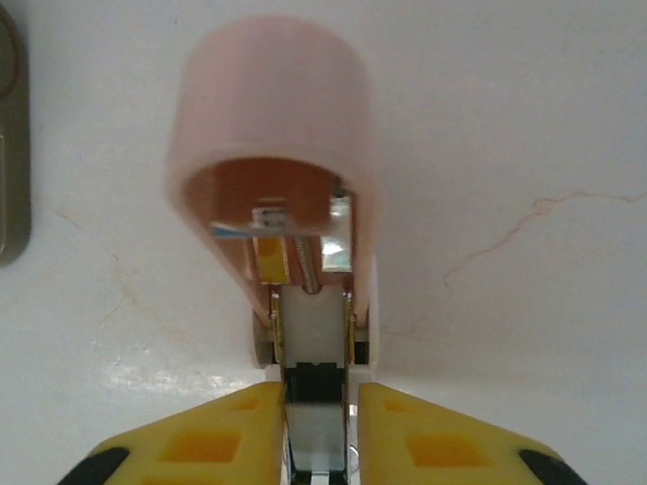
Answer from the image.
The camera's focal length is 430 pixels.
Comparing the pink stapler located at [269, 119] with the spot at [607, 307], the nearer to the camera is the pink stapler located at [269, 119].
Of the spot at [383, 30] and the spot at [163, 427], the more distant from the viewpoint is the spot at [383, 30].
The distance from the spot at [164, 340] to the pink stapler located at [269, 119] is 9.0 cm.
